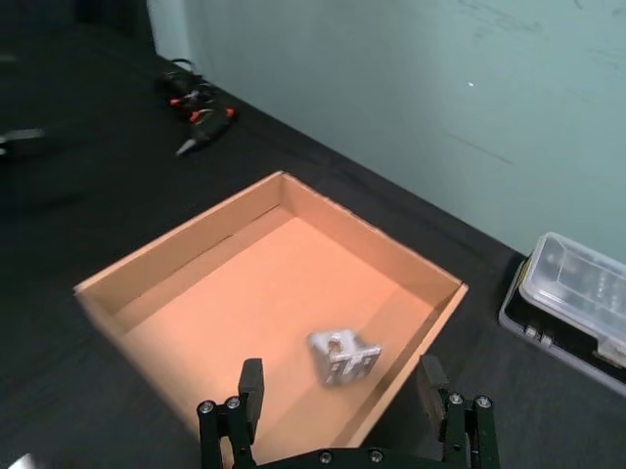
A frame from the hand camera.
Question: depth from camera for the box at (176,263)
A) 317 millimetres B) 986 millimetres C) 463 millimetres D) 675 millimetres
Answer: A)

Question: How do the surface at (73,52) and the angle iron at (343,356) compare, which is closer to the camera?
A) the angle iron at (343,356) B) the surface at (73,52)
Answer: A)

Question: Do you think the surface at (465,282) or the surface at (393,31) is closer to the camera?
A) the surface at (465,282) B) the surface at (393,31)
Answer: A)

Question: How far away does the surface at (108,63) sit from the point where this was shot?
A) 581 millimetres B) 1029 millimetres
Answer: A)

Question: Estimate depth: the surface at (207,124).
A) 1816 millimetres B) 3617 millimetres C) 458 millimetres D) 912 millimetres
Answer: C)

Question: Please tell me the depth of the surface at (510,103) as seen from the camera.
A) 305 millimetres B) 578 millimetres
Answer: B)

